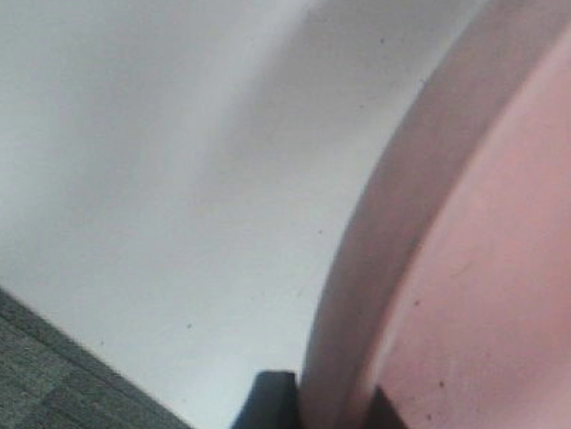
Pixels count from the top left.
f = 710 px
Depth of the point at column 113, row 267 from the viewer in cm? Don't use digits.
twenty-one centimetres
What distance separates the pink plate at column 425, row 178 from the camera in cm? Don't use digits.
eight centimetres
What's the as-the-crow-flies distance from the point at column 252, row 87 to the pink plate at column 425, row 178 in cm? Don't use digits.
fourteen centimetres
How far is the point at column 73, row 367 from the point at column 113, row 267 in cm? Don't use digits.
ninety-two centimetres
